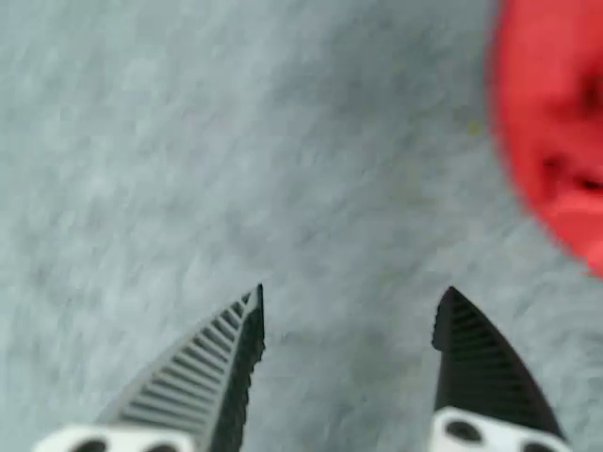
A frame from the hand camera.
Q1. Give me the range from the camera to the spot at pixel (397, 173). No need to be exact. Reply in plain English.
A1. From the viewpoint of this photo, the spot at pixel (397, 173) is 9 inches away.

Q2. Estimate how far from the lens the spot at pixel (189, 26) is. No need to be exact. Reply in plain English.
A2. In this image, the depth of the spot at pixel (189, 26) is roughly 8 inches.

Q3. Report the depth value at the spot at pixel (301, 249). No need to be exact. Reply in plain English.
A3. Looking through the camera, the spot at pixel (301, 249) is about 9 inches away.

Q4. please estimate depth for the spot at pixel (542, 65)
No need to be exact. Reply in plain English.
A4. The distance from the camera to the spot at pixel (542, 65) is 7 inches.

Q5. Tell me the distance from the viewpoint to the spot at pixel (96, 386). No need to be exact. Reply in plain English.
A5. The scene depth at the spot at pixel (96, 386) is 9 inches.

Q6. How far into the scene is the spot at pixel (162, 368), counting from the camera? No need to be exact. Reply in plain English.
A6. From where the picture was taken, the spot at pixel (162, 368) is about 4 inches away.

Q7. How much distance separates the camera from the spot at pixel (516, 413)? No need to be exact. Reply in plain English.
A7. In this image, the depth of the spot at pixel (516, 413) is roughly 3 inches.

